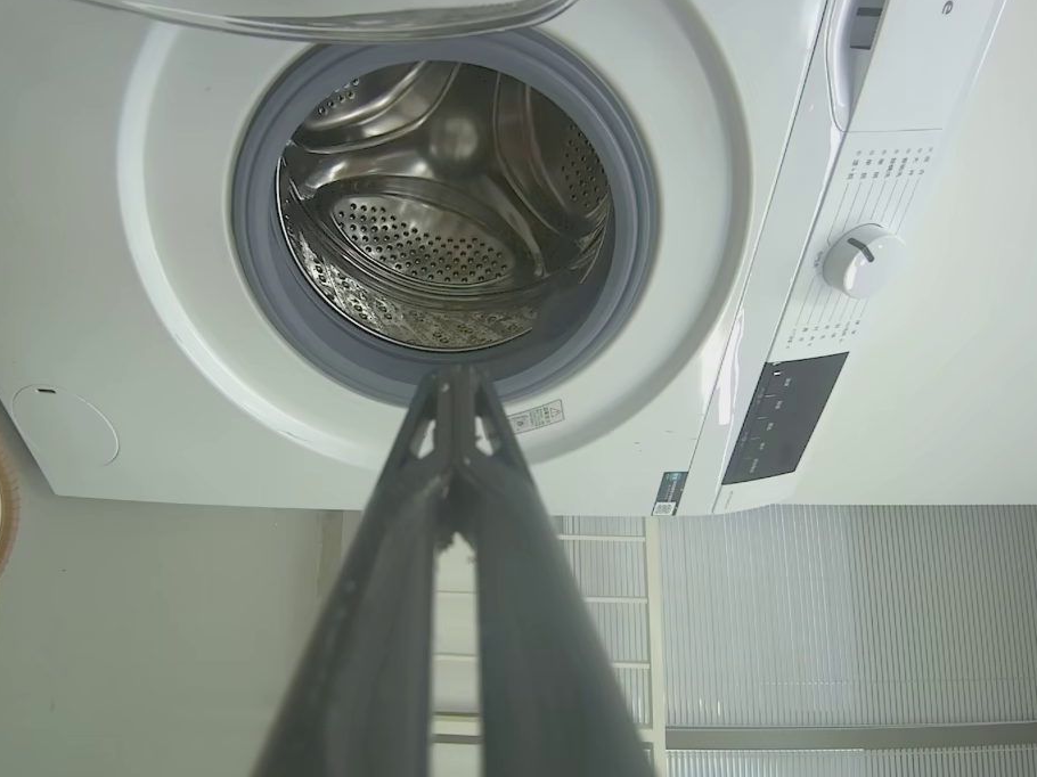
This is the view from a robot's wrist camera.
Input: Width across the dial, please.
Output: about 2.3 inches
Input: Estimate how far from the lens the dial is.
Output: about 16.8 inches
